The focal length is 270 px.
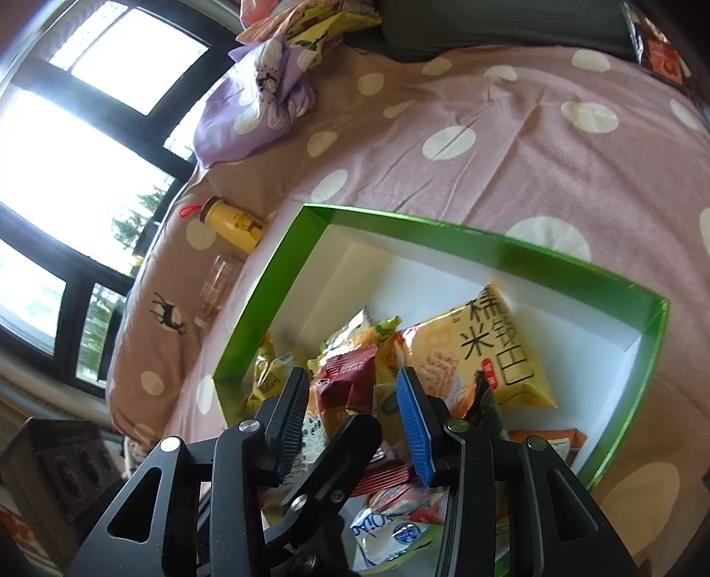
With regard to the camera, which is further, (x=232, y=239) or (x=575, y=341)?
(x=232, y=239)

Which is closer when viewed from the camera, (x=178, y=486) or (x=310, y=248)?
(x=178, y=486)

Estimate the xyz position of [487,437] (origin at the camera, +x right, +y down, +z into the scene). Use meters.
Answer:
(0.042, 0.042, 0.071)

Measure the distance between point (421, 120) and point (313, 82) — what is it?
303mm

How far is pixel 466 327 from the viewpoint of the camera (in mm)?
140

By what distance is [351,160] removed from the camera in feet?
1.26

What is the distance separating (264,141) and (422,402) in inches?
20.15

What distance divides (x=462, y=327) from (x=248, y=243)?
45.5 centimetres

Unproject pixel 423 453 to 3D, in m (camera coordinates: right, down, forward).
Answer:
(0.022, 0.048, 0.076)

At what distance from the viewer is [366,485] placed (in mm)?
110

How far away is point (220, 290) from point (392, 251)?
16.09 inches

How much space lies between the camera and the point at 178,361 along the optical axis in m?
0.56

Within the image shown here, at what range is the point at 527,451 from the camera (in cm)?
6.3

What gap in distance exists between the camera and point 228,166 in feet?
1.50

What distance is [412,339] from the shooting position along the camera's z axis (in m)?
0.16

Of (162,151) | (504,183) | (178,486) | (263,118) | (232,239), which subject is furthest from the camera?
(162,151)

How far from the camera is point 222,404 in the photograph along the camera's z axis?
21.9 centimetres

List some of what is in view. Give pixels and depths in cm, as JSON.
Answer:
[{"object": "bed", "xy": [488, 156], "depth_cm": 22.0}]
